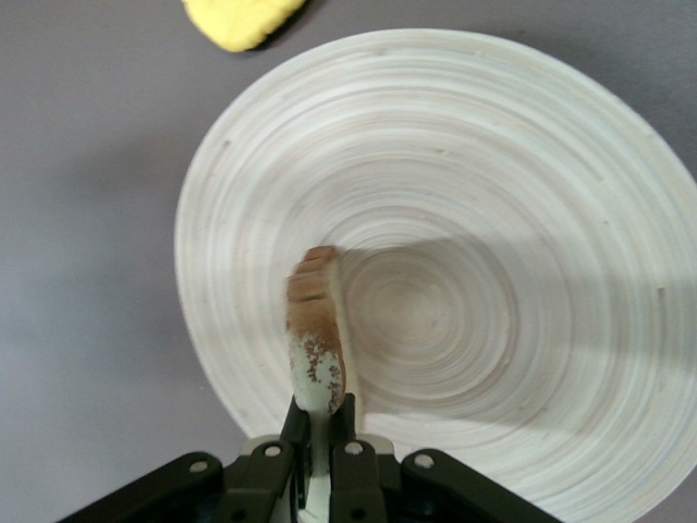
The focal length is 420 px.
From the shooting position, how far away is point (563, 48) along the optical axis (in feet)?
0.606

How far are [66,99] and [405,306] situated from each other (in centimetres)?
33.0

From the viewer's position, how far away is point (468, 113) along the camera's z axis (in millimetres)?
192

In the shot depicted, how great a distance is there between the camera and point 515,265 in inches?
8.16

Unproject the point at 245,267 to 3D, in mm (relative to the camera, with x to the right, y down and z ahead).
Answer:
(-67, 3, 266)

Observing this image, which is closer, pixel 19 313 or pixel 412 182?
pixel 412 182

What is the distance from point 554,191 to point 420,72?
0.081 meters

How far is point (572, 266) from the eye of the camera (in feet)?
0.638

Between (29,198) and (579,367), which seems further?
(29,198)

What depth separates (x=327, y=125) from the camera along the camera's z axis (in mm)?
220

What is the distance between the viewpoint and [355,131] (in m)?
0.217

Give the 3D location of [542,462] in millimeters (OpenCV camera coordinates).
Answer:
(105, 110, 230)

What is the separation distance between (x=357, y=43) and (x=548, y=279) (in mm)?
145

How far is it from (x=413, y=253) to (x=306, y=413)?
113 mm

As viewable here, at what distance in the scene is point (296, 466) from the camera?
4.82 inches

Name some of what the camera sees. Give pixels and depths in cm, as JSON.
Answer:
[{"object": "plate", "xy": [489, 163], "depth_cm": 19.7}]

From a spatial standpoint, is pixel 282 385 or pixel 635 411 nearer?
pixel 635 411

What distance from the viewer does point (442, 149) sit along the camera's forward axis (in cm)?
20.3
